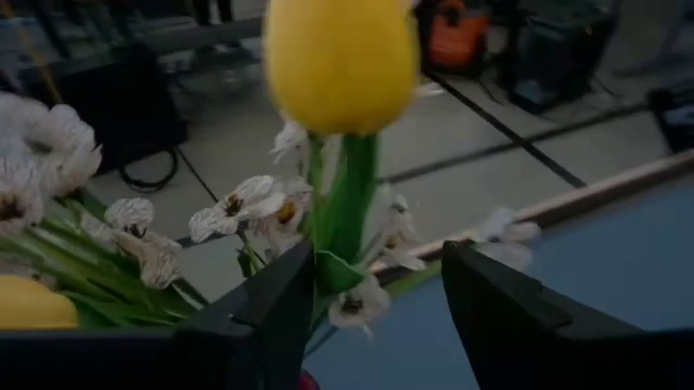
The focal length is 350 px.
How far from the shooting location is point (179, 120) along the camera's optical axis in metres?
2.181

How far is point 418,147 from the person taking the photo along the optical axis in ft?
6.974

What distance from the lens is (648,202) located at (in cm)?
50.2

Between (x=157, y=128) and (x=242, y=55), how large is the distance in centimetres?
119.0

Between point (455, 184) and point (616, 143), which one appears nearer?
point (455, 184)

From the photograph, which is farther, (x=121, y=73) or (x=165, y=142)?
(x=165, y=142)

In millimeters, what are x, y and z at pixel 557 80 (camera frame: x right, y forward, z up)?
(1323, 2207, 747)

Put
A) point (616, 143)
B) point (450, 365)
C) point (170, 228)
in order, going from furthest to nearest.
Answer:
point (616, 143)
point (170, 228)
point (450, 365)

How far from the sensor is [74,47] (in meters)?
2.640

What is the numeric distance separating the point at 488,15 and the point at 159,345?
3.092m

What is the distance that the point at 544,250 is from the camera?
1.478ft

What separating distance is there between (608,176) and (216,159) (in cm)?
220.0

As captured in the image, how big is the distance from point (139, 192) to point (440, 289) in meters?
1.968

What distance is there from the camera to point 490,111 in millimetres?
2391

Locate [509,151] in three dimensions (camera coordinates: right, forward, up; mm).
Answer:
(935, 2046, 276)

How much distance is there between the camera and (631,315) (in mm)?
379

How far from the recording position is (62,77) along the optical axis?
170.4 cm

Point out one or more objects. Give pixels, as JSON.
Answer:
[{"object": "blurred yellow tulip", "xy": [342, 59]}]
